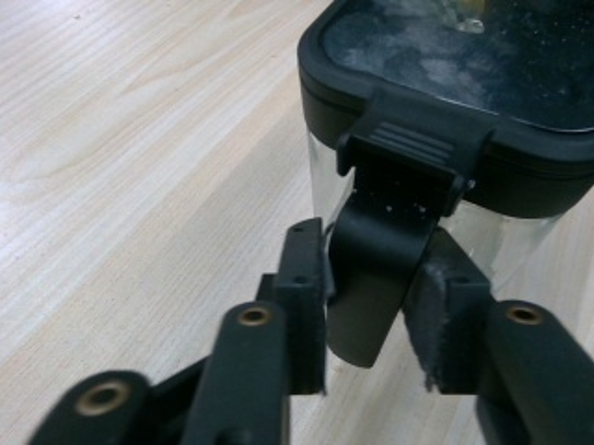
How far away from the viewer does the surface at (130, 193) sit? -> 18.5cm.
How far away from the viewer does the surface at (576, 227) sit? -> 15.8cm.
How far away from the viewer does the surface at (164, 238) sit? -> 17.1cm.
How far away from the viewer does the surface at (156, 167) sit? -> 19.3cm.
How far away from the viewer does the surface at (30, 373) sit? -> 14.5cm.
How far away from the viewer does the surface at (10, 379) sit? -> 14.5cm.
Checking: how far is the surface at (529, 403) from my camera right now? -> 5.1cm.
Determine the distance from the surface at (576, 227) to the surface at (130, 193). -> 19.2cm.
